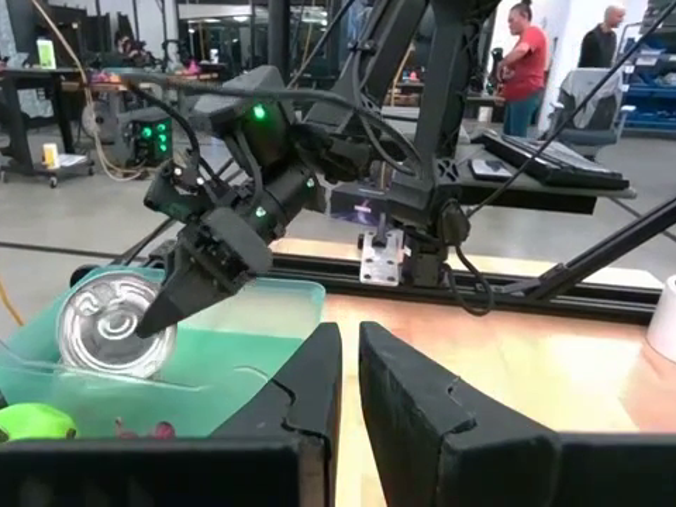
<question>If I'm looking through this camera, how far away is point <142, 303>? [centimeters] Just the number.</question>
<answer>37</answer>
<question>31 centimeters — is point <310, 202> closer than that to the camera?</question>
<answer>No.</answer>
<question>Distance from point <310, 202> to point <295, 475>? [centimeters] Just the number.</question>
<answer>40</answer>
